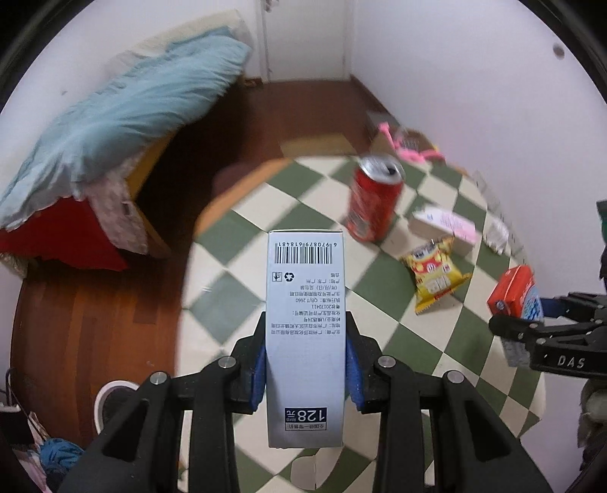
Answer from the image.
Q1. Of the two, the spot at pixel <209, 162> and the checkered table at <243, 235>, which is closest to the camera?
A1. the checkered table at <243, 235>

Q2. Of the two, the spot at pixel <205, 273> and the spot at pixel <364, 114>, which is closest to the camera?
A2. the spot at pixel <205, 273>

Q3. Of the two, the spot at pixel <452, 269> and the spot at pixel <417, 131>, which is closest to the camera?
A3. the spot at pixel <452, 269>

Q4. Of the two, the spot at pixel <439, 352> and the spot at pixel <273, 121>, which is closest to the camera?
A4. the spot at pixel <439, 352>

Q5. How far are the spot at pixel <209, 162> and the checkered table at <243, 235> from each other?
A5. 102.4 cm

